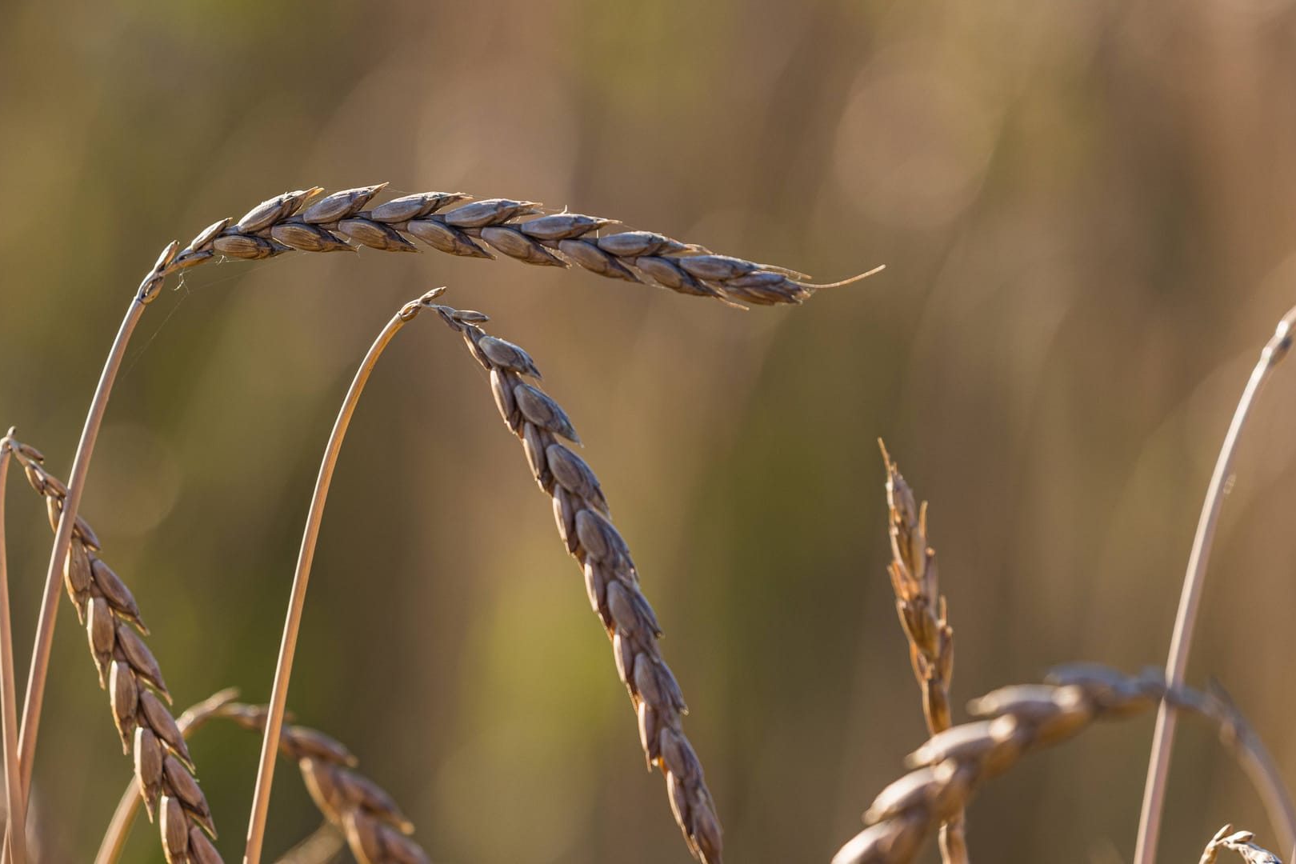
The longest side of the golden brown stalk seen at (600, 577) is approximately 9.6 centimeters.
Along the camera's viewing axis, the background wheat stalk seen at (129, 680) is 26.3 centimeters out.
Lengthwise, the tan colored husk seen at (479, 238) comes in at around 11.3 centimeters.
In this image, the depth of the golden brown stalk seen at (600, 577) is roughly 23.2 centimeters.
The distance between the lens and the tan colored husk seen at (479, 238) is 25.0 centimeters.
